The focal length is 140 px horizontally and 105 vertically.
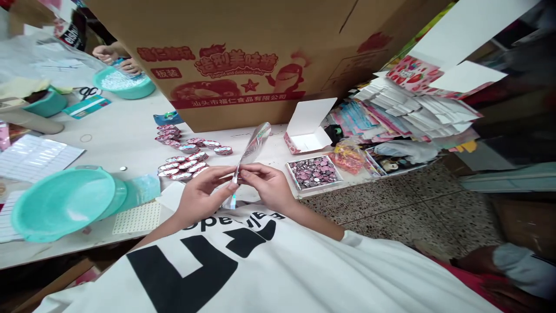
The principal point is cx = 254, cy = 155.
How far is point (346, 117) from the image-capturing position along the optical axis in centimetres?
73.9

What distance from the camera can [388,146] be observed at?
2.218 feet

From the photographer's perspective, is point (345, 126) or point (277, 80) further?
point (345, 126)

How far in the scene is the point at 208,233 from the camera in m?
0.185

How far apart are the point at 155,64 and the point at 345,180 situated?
0.927m

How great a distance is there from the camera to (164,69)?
0.389 metres

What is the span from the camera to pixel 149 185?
2.076 feet

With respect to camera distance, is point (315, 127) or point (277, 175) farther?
point (315, 127)

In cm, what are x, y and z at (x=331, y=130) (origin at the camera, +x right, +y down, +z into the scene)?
(42.8, -18.4, 76.3)

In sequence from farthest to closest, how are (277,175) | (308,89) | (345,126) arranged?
(345,126) → (308,89) → (277,175)

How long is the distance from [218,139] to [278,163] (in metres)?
0.376

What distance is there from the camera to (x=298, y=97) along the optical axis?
0.618m

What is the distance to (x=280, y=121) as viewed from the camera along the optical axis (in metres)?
0.792

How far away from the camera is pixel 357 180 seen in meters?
0.695

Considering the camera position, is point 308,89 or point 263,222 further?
point 308,89

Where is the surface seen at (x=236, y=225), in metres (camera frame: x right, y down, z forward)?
(-0.028, 0.138, 0.202)

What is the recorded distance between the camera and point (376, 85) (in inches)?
18.84

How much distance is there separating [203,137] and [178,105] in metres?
0.259

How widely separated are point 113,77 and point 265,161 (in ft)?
3.581

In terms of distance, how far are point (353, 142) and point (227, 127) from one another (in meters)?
0.677

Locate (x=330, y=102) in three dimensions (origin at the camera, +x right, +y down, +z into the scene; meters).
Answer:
(0.323, -0.300, 0.588)

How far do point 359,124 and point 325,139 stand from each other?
0.179 metres

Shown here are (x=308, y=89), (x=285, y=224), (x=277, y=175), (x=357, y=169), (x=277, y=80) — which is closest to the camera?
(x=285, y=224)
